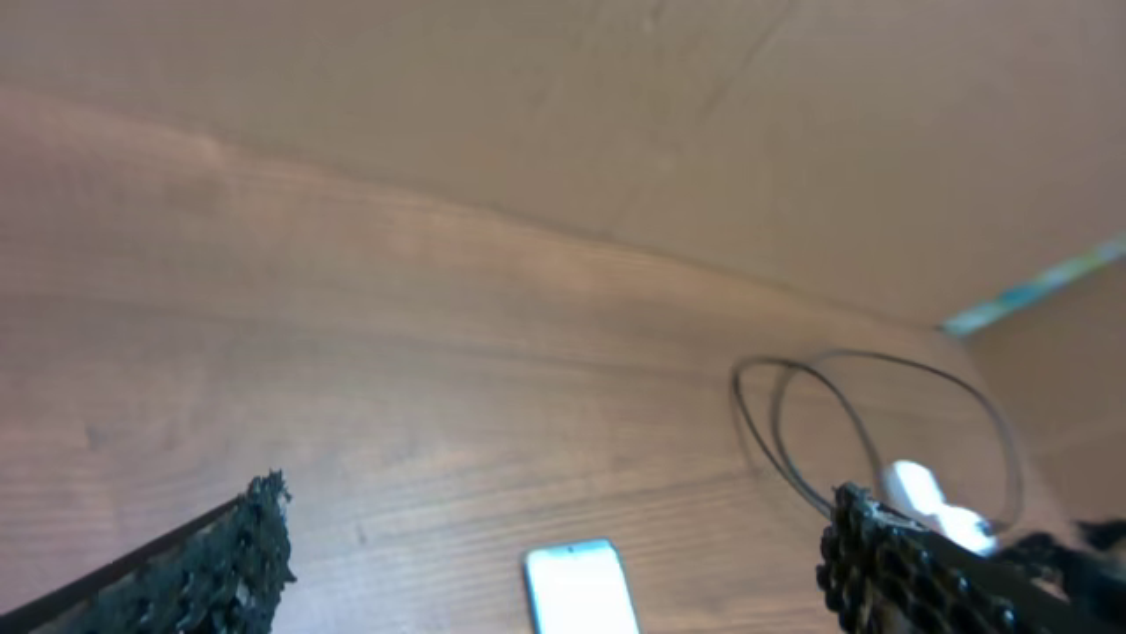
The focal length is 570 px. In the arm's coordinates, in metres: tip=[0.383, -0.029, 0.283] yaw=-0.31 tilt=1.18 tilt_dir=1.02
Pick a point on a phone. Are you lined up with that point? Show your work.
Phone: pixel (572, 571)
Spot straight below the gripper: below the picture
Offset right in the picture ≈ 0.169 m
Offset up in the picture ≈ 0.072 m
Picture right, in the arm's axes = (cos(yaw), sin(yaw)) = (cos(-0.31), sin(-0.31)) = (0.952, -0.305)
Picture up, in the arm's axes = (-sin(yaw), cos(yaw)) = (0.305, 0.952)
Move = offset right * picture right + offset up * picture up = 0.169 * (0.952, -0.305) + 0.072 * (0.305, 0.952) = (0.183, 0.017) m
Target = tip + move = (0.383, -0.029) + (0.183, 0.017) = (0.566, -0.012) m
Length of the move = sqrt(0.183^2 + 0.017^2) = 0.184 m
Lined up (within 0.02 m)? 0.184 >= 0.02, so no
